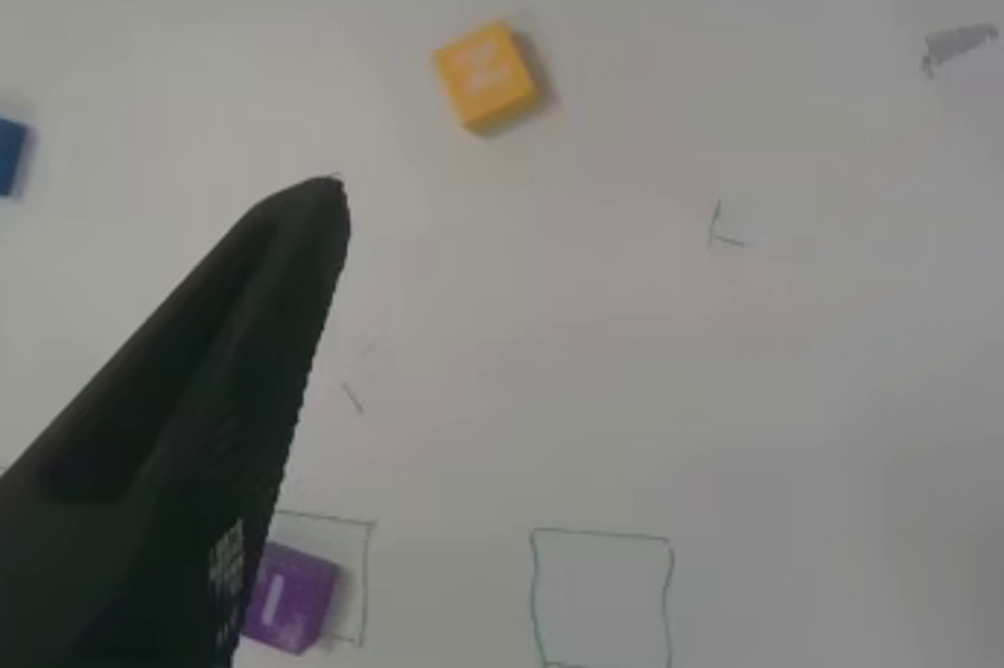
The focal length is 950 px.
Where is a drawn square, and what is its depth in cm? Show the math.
Location: (605, 570)
Edges: (532, 602), (666, 602)
Size in the image = 666 - 532 = 134 px
Actual size ≈ 4.7 cm
Distance from the camera = focal length * actual size / size in the image = 950 * 4.7 / 134 = 33.3 cm
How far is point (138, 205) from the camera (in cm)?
36.2
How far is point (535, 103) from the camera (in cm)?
35.0
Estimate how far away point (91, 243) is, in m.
0.362
